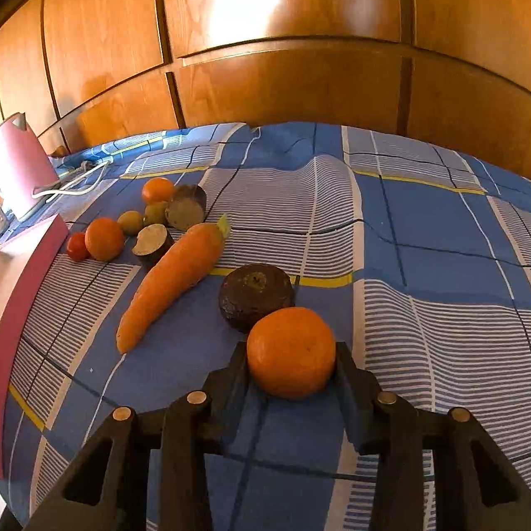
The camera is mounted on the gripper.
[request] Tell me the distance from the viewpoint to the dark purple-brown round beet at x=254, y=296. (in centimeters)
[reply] That's 13.1 centimeters.
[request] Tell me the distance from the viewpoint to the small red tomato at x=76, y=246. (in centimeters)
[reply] That's 18.2 centimeters.
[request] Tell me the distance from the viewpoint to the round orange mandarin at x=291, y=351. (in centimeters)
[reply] That's 9.7 centimeters.
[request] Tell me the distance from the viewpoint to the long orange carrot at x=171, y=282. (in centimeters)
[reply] That's 14.5 centimeters.
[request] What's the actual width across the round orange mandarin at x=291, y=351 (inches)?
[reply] About 1.5 inches across.
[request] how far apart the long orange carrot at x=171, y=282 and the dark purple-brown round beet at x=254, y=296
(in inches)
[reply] About 2.2 inches.
